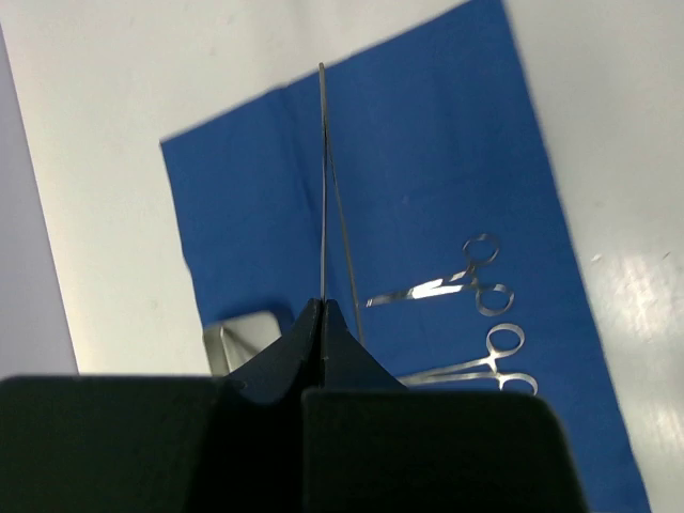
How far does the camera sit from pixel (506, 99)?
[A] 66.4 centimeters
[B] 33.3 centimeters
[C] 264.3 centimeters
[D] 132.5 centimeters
B

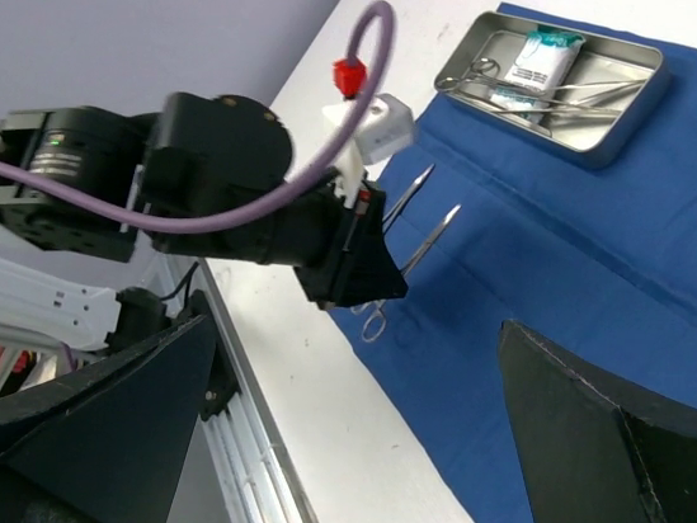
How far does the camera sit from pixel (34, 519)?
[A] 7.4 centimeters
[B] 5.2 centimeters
A

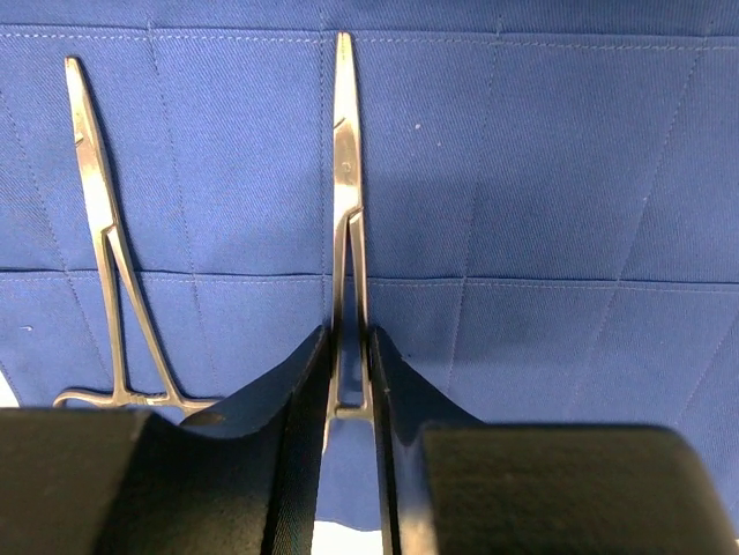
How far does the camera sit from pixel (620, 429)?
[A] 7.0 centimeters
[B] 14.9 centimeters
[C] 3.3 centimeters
C

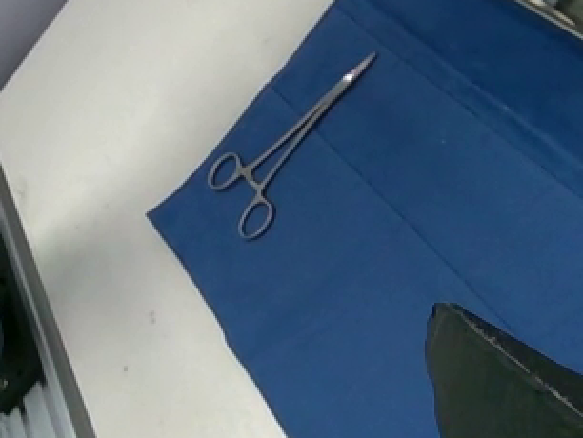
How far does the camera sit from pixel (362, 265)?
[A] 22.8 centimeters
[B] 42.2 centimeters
B

